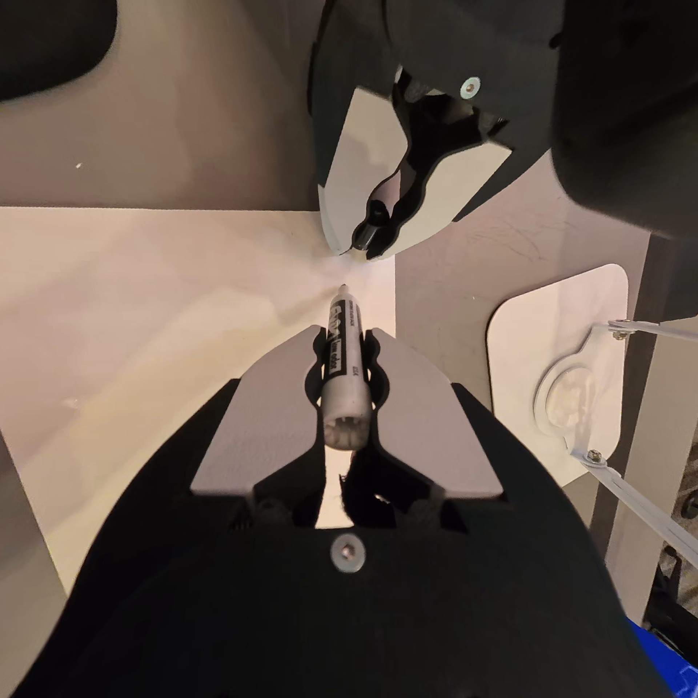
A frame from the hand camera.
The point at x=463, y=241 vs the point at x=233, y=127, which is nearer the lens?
the point at x=233, y=127
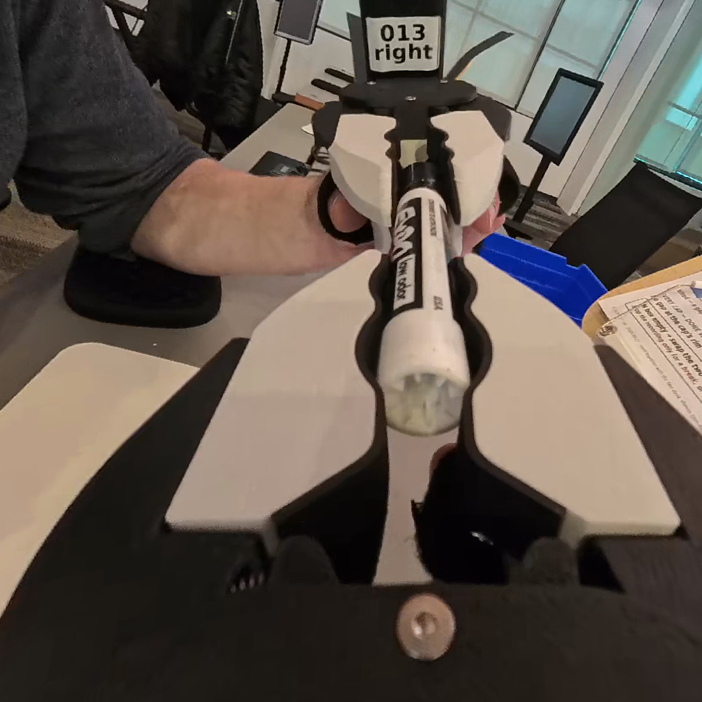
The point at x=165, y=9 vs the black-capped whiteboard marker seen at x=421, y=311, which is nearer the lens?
the black-capped whiteboard marker seen at x=421, y=311
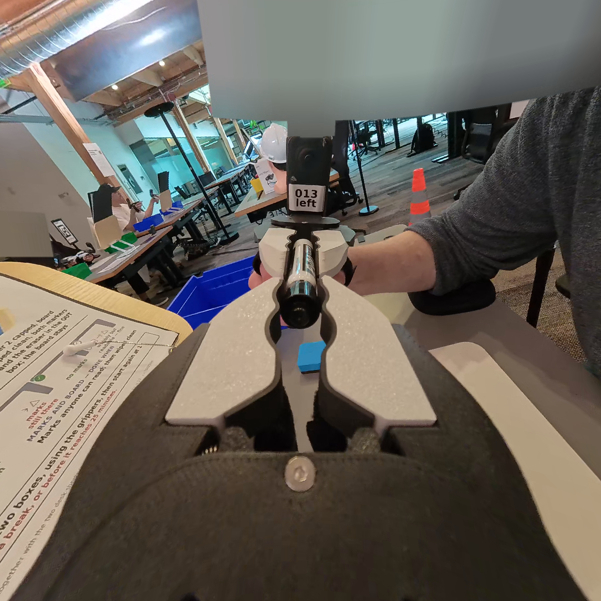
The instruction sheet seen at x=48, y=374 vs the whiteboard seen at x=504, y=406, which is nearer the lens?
the instruction sheet
